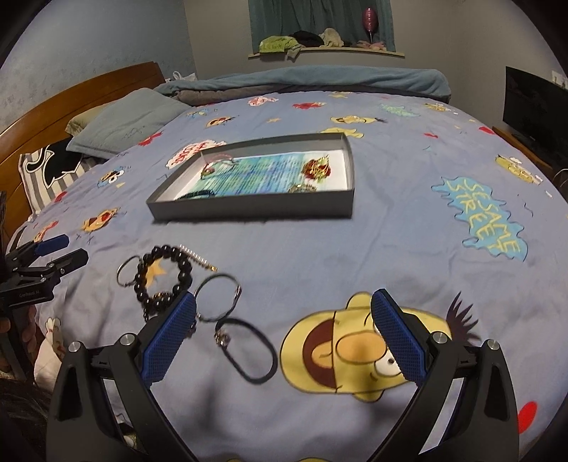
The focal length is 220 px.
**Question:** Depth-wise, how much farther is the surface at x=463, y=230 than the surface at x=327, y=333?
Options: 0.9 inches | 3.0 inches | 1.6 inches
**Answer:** 1.6 inches

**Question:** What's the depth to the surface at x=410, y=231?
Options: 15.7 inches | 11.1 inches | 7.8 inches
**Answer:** 7.8 inches

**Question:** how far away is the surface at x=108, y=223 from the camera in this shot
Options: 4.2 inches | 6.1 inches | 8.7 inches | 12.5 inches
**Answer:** 12.5 inches

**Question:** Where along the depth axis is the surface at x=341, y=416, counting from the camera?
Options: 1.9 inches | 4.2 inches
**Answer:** 4.2 inches

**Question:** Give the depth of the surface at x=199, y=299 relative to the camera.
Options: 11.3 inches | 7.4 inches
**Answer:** 7.4 inches

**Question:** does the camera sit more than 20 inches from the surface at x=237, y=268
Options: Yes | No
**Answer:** No

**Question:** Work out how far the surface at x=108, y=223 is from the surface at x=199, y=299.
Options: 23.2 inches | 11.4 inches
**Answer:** 11.4 inches

